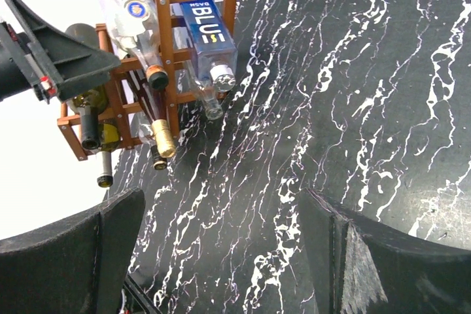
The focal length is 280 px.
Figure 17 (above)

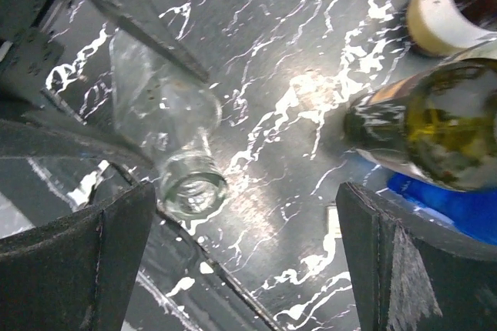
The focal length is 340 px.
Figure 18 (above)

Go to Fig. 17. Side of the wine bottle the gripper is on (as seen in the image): right
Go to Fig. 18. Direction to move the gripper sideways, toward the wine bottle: right.
